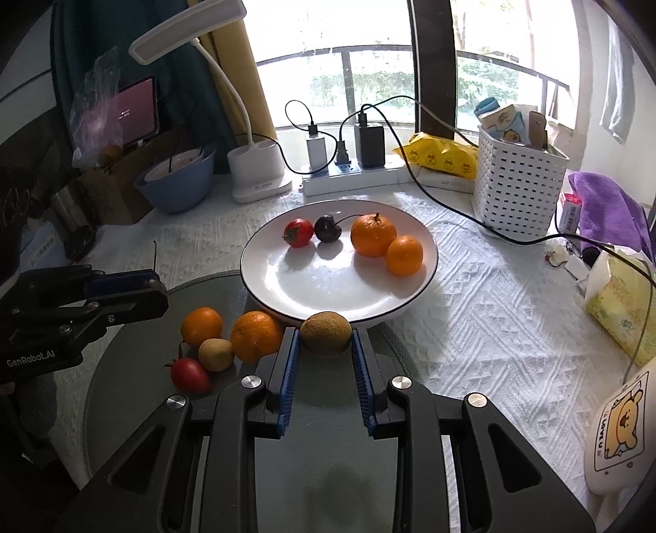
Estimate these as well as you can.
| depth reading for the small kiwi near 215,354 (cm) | 16.2 |
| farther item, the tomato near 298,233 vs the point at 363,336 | tomato near 298,233 |
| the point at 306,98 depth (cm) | 157.6 |
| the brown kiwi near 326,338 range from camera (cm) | 11.1 |
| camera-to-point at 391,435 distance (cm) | 6.6 |
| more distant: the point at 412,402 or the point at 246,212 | point at 246,212 |
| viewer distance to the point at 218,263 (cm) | 27.8 |
